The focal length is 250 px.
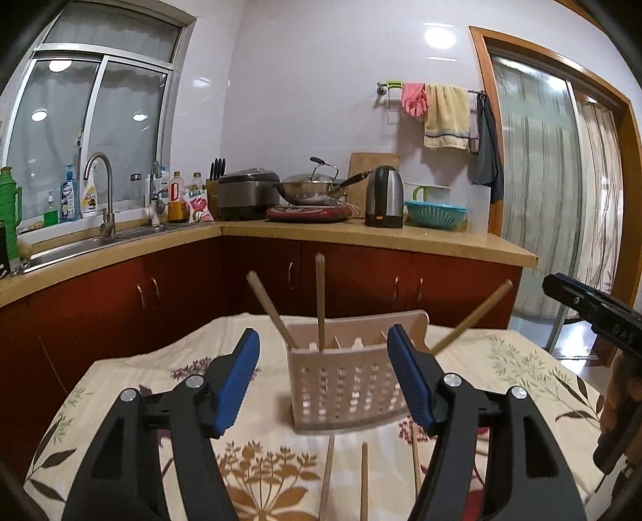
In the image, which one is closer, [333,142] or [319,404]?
[319,404]

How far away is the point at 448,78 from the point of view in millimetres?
879

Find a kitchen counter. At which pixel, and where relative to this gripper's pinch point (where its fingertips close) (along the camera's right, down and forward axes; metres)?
(361, 234), offset (0.115, -0.138, 0.591)

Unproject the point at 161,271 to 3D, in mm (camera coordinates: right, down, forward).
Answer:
(-521, 5, 671)

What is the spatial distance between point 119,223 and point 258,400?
3.735 ft

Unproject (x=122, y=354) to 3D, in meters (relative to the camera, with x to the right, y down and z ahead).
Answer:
(-0.596, 0.252, 0.516)

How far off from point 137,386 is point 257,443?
0.793 ft

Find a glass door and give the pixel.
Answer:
[562, 200]

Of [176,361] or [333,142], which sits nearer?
[176,361]

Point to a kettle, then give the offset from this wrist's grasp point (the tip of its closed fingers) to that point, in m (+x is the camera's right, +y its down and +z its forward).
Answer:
(382,197), offset (0.208, -0.286, 0.683)

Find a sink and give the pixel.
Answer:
(92, 240)

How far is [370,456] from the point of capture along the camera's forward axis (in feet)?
0.775

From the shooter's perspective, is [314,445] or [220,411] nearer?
[220,411]

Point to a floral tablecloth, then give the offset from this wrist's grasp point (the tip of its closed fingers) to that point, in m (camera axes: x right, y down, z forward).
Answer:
(256, 465), offset (-0.079, 0.200, 0.085)

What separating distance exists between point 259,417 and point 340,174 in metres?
1.216

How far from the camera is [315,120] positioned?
4.004ft

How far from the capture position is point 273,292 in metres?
0.911

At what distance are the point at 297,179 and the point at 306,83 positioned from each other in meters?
0.782

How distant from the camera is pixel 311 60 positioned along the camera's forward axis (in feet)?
3.634

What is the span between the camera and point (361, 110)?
1.117 meters

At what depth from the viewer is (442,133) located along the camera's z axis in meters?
0.918

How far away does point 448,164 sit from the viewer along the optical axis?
3.400 ft

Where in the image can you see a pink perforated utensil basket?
[346,382]
